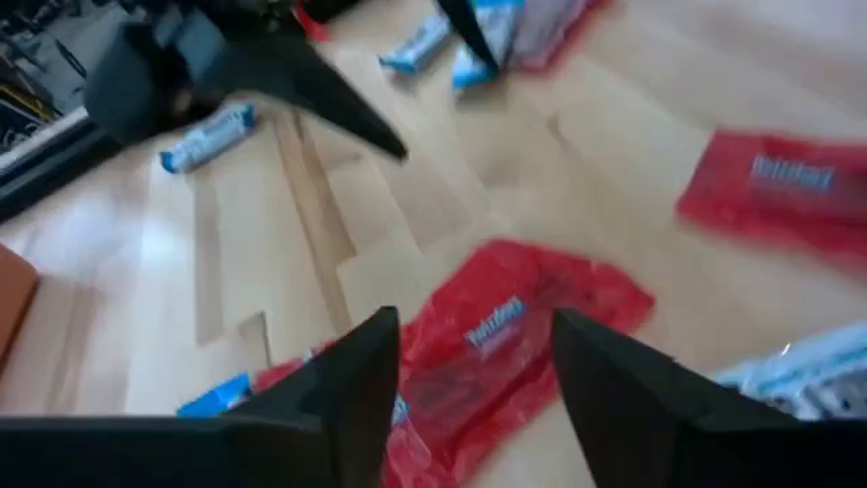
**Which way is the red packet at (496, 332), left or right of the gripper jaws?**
right

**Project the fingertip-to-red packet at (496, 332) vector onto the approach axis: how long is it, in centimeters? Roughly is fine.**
~5 cm

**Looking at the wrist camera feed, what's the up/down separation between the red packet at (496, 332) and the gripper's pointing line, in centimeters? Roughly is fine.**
down: 3 cm

